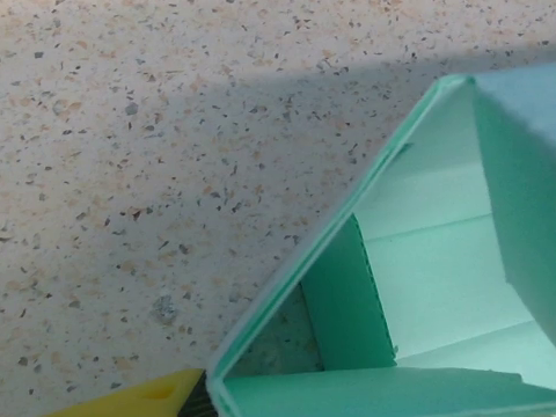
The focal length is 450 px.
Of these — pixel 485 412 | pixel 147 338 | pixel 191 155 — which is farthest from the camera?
pixel 191 155

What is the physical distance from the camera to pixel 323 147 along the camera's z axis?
163mm

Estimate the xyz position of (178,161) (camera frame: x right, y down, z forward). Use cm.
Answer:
(-3.3, -1.6, 15.5)

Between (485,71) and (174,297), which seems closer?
(174,297)

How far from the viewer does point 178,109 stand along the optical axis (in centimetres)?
16.2

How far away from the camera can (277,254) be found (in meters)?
0.15

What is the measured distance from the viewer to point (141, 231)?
144mm

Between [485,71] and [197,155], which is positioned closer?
[197,155]

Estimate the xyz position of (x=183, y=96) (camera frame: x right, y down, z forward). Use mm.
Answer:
(-34, -40, 164)

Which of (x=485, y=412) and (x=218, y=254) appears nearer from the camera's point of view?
(x=485, y=412)

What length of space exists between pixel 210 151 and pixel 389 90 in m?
0.07

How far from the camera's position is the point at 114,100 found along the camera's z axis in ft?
0.53

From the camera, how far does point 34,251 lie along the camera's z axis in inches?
5.42

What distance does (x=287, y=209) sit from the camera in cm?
15.3

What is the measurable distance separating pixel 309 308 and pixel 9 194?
10.0 centimetres

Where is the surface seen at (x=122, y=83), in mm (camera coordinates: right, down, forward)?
(-55, -44, 163)

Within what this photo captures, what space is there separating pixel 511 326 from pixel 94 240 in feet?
0.45

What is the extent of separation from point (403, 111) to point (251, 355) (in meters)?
0.11

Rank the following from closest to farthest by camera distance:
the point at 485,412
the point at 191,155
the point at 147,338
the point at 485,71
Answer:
1. the point at 485,412
2. the point at 147,338
3. the point at 191,155
4. the point at 485,71

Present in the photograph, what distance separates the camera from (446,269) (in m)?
0.15

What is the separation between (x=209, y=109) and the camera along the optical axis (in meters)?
0.16

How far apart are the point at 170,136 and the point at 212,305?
6.0 centimetres
